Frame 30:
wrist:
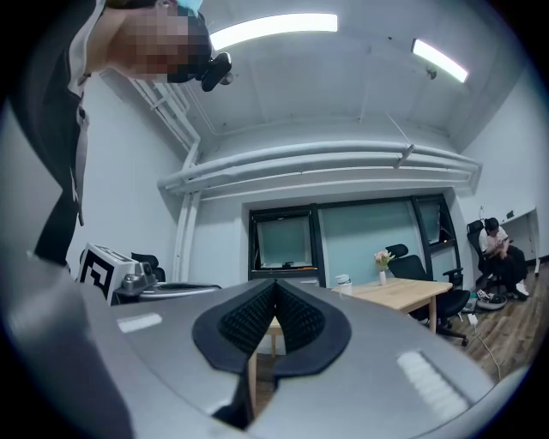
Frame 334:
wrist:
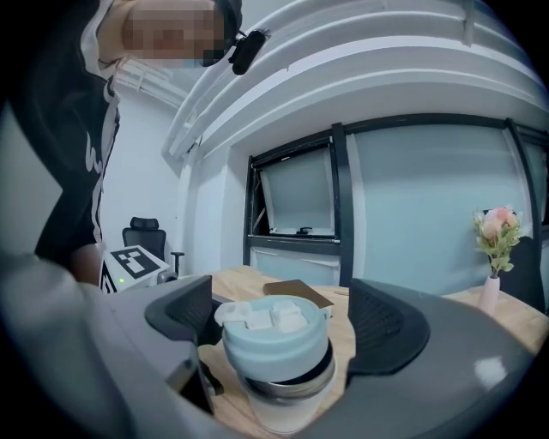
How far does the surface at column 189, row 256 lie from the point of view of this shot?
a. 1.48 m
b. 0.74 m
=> a
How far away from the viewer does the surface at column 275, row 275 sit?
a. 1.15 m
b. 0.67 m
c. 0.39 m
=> a
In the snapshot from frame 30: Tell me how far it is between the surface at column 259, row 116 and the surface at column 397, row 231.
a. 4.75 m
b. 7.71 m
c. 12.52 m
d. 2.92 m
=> d
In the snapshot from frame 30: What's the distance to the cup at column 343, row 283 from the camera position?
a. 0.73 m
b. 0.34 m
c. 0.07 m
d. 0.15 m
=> a
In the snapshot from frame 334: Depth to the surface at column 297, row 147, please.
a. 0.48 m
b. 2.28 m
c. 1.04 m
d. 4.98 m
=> c
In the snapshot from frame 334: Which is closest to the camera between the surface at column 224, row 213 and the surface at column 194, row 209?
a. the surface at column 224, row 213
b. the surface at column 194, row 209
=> a
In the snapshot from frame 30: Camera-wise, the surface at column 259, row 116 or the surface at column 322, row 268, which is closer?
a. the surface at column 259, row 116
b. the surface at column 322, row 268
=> b
